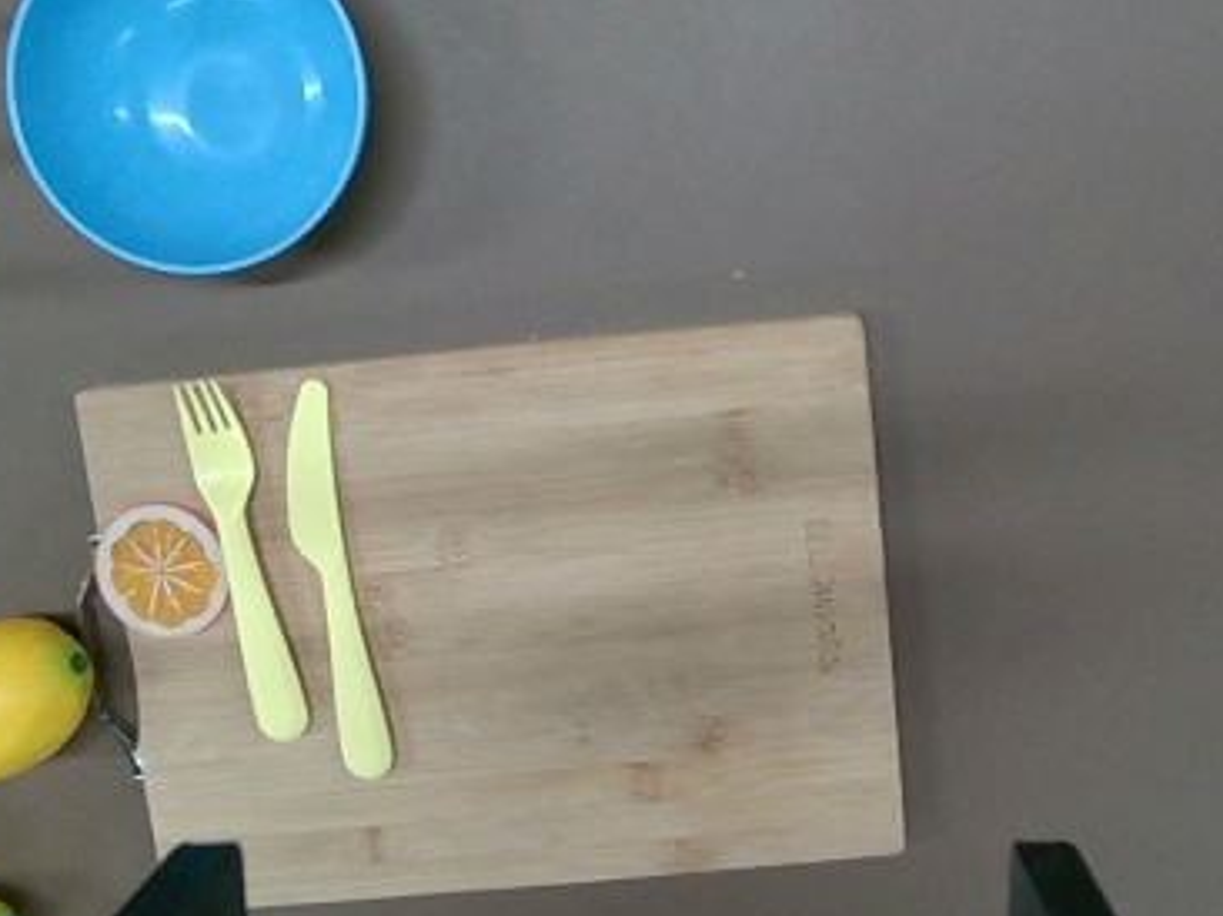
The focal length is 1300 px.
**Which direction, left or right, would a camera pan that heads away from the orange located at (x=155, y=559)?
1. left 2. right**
2.

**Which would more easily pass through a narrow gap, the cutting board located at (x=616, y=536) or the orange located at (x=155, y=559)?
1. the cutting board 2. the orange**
2.

